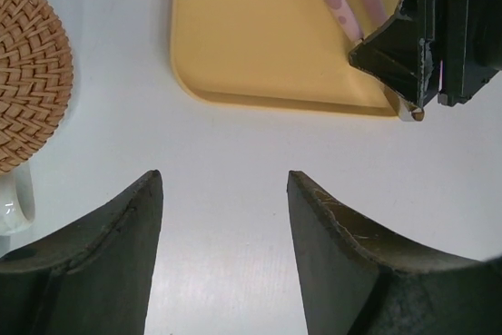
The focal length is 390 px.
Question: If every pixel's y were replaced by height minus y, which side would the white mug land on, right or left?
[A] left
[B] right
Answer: A

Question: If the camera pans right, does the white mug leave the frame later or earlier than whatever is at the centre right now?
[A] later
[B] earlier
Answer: B

